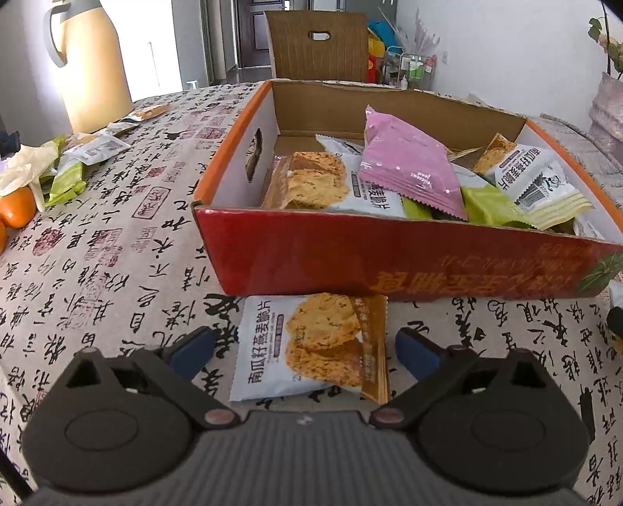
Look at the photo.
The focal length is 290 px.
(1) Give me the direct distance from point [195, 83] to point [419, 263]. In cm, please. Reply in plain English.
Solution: Going straight from point [195, 83] to point [419, 263] covers 280.9 cm.
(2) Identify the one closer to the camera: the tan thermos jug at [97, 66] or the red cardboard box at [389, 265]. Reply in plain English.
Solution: The tan thermos jug at [97, 66] and the red cardboard box at [389, 265] differ in depth, and the closer of them is the red cardboard box.
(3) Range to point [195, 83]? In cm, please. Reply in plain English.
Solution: Point [195, 83] lies at roughly 216.9 cm from the camera.
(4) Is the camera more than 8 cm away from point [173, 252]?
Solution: yes
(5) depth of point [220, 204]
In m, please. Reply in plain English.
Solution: Point [220, 204] has a depth from the camera of 0.144 m.
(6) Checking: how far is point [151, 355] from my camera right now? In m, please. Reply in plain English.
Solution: The depth of point [151, 355] is 0.083 m.
